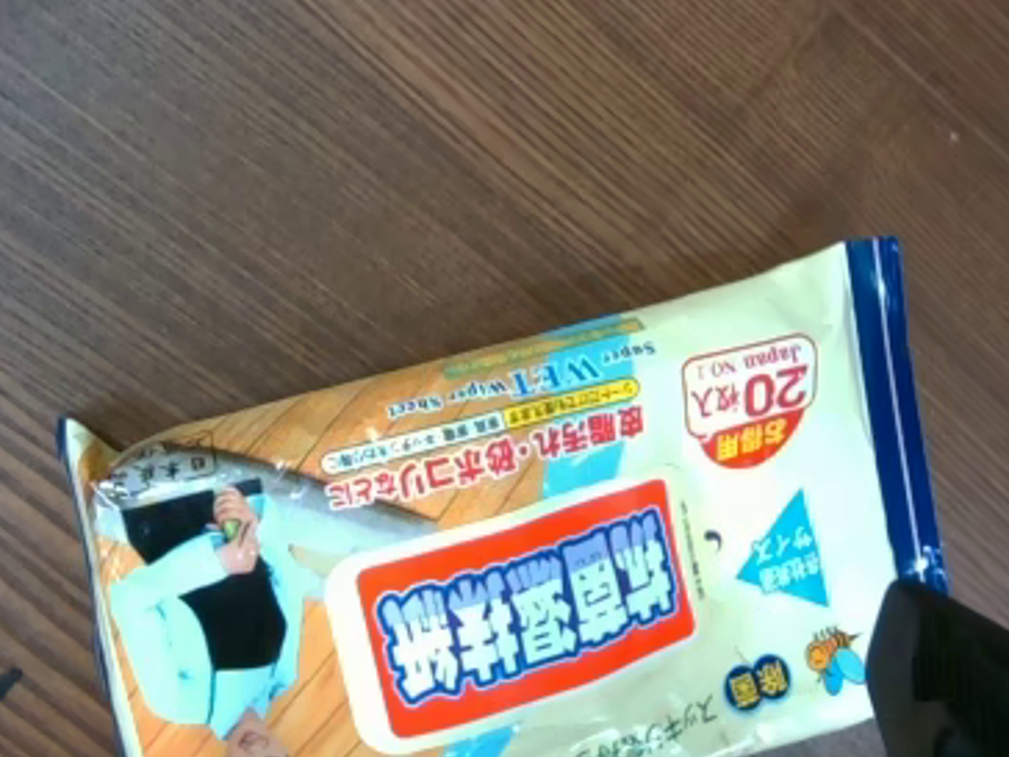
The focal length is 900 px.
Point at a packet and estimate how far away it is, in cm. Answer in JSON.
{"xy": [492, 578], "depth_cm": 21.4}
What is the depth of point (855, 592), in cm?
25.0
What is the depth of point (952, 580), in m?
0.28
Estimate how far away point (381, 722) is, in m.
0.21
